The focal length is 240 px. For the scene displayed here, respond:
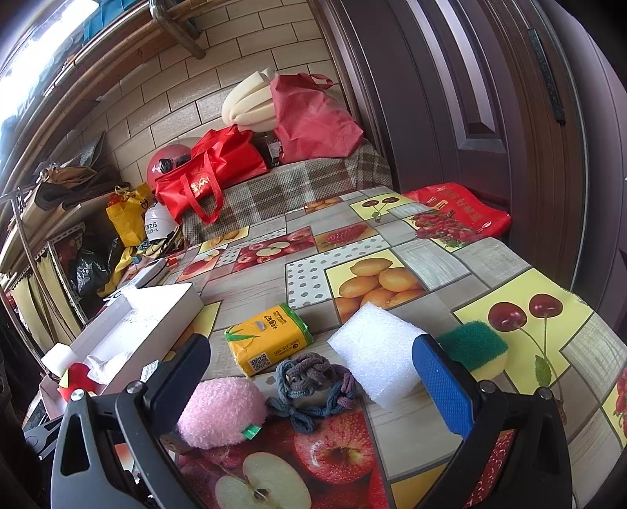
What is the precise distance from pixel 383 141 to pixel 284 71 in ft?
1.967

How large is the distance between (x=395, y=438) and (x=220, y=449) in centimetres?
12.8

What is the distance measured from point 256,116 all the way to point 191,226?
455mm

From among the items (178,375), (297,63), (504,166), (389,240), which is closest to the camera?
(178,375)

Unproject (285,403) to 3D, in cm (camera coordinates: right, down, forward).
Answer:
(-1.7, 9.6, 14.7)

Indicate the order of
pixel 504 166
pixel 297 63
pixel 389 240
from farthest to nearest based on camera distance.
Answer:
pixel 297 63 → pixel 504 166 → pixel 389 240

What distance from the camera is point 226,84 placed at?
831 millimetres

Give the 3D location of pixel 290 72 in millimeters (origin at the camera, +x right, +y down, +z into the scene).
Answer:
(-95, -874, 836)

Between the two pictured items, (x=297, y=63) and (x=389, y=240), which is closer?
(x=389, y=240)

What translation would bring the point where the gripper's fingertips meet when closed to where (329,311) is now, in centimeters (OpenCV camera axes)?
(1.9, 1.3, 13.0)

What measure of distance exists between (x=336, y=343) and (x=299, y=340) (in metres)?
0.039

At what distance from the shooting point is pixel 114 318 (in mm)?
368

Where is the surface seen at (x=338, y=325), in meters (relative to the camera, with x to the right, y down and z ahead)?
(0.027, 0.060, 0.236)

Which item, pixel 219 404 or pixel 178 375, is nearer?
pixel 178 375

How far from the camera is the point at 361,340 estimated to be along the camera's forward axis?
16.6cm

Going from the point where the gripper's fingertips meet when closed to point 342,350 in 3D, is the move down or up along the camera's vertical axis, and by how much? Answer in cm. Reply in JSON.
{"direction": "down", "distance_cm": 2.8}

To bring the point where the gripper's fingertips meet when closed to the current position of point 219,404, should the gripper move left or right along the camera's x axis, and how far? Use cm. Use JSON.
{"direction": "left", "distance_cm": 6.2}

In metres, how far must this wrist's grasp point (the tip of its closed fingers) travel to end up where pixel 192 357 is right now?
0.065

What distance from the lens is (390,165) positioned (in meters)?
0.731

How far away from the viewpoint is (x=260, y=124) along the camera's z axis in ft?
2.473

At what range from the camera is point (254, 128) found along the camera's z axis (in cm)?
76.7

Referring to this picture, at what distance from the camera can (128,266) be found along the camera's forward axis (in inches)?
33.91

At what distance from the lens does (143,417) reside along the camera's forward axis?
0.049 metres

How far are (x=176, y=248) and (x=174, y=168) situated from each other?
31.6 cm

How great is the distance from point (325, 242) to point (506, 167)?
1.593ft

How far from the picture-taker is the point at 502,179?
433mm

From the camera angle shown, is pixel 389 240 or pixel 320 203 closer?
pixel 389 240
